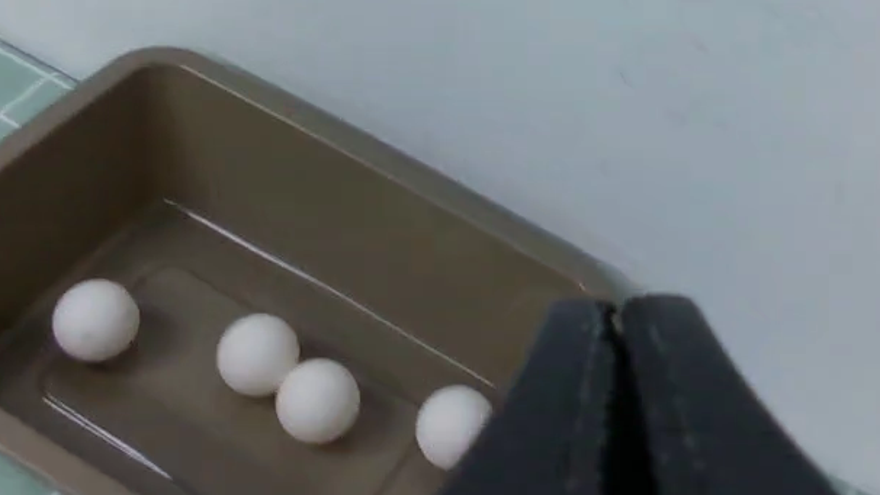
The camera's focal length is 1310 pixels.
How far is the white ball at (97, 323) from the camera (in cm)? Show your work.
Real size ≈ 3.9 cm
Edges: (66, 292), (122, 348)
Size in the image = √((122 - 66)² + (348 - 292)²) = 79 px
Depth = focal length · real size / size in the image = 1310 · 3.9 / 79 = 64.7 cm
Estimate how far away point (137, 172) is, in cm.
71.8
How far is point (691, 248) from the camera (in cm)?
65.2
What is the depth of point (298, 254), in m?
0.726
